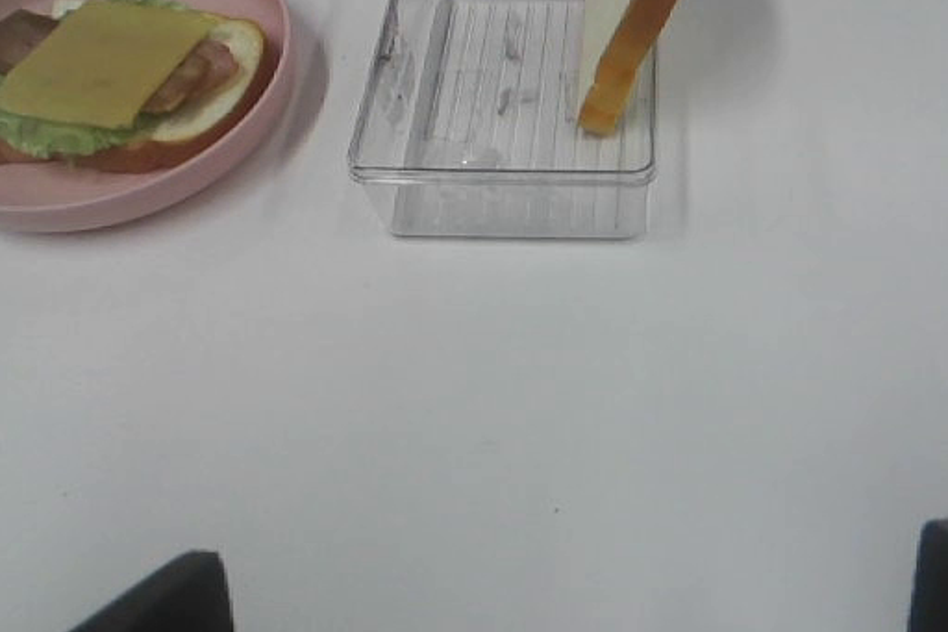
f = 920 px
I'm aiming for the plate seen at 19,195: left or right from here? left
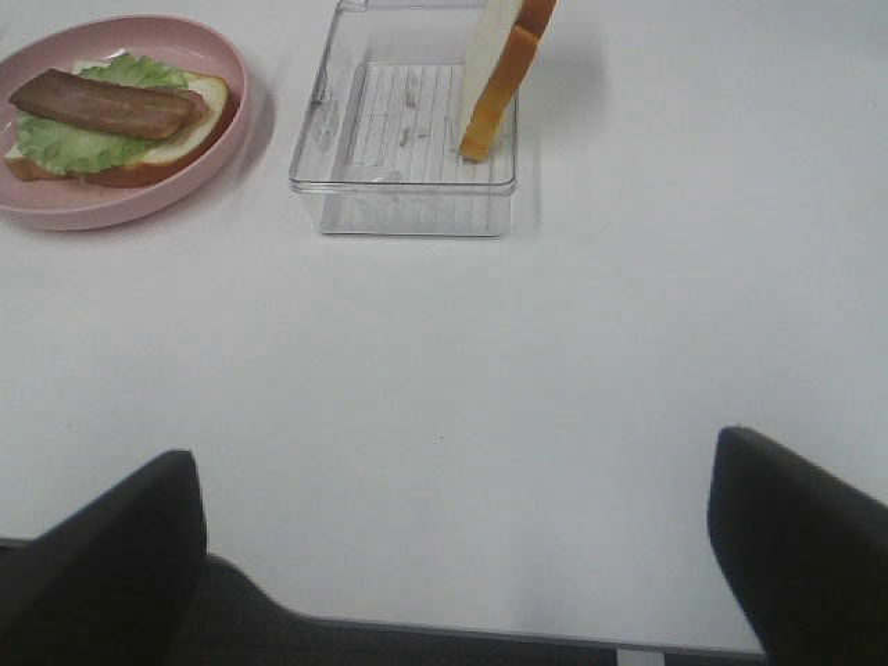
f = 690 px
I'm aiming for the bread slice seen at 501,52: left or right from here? right
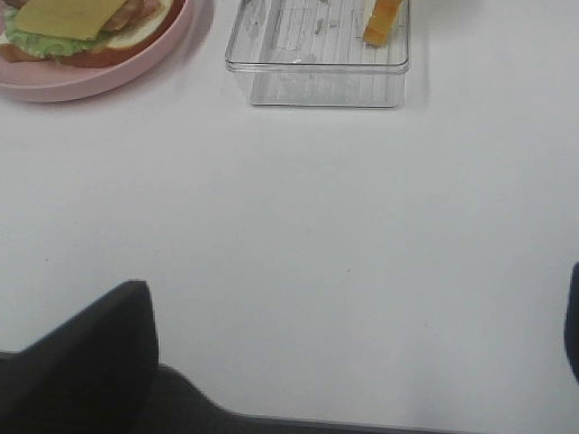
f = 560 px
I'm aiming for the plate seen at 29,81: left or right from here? left
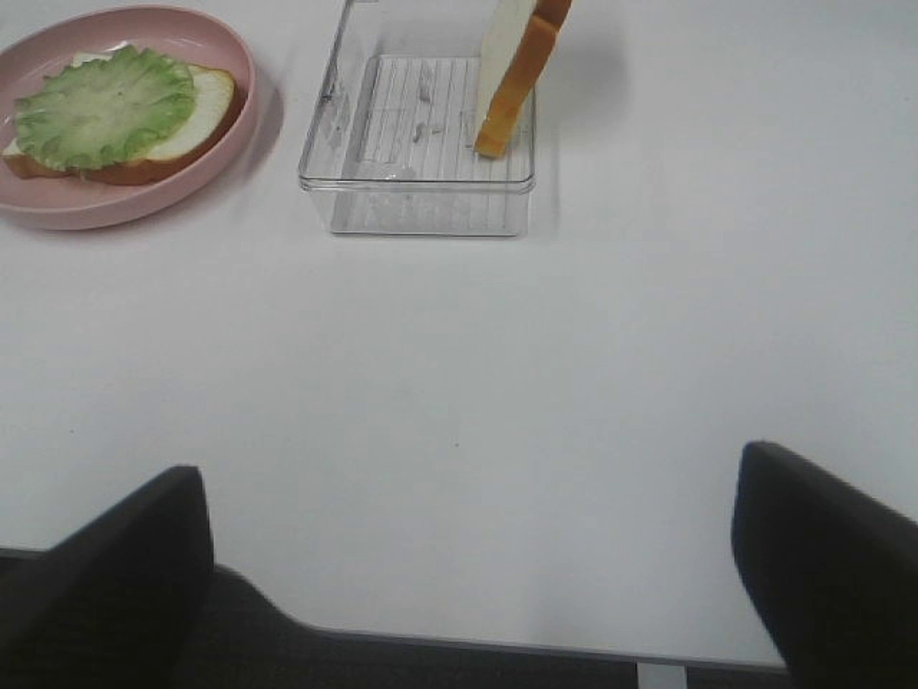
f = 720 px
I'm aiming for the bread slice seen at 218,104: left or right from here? left
